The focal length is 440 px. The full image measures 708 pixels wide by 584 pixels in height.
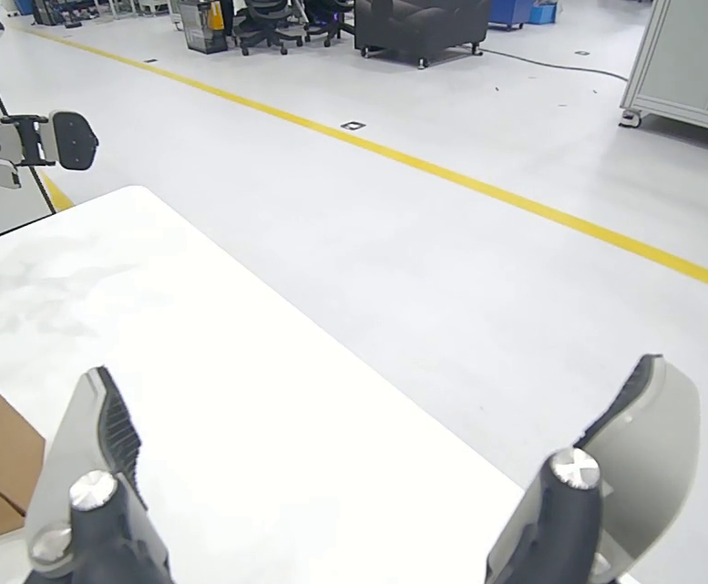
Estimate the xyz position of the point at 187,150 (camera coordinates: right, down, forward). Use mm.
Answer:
(-860, -739, 2317)

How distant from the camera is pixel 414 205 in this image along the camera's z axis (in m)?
1.895

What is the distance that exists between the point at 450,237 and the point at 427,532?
1.501 m

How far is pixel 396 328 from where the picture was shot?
1.332 metres

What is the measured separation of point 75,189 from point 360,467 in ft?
7.068

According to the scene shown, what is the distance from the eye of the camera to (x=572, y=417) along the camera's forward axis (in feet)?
3.512

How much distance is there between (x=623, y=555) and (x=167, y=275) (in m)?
0.550

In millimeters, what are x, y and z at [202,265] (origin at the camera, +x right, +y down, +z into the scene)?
(-189, -36, 553)

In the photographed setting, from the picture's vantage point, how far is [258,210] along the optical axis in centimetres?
186.1

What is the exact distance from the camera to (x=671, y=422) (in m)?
0.078

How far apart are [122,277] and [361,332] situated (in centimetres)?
85.2

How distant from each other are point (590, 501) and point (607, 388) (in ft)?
4.167

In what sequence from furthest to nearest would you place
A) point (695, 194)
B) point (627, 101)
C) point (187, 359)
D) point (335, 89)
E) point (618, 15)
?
point (618, 15)
point (335, 89)
point (627, 101)
point (695, 194)
point (187, 359)

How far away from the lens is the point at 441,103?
286.4 centimetres

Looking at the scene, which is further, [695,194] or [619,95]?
[619,95]

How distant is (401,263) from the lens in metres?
1.583

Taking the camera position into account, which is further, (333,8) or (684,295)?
(333,8)

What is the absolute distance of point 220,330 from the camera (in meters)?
0.466

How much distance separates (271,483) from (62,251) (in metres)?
0.459

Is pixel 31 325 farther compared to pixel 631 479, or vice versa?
pixel 31 325

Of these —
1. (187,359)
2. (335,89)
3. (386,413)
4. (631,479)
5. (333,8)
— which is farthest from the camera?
(333,8)

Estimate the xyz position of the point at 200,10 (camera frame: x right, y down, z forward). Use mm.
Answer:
(-1197, -2199, 3506)

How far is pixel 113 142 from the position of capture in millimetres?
2394
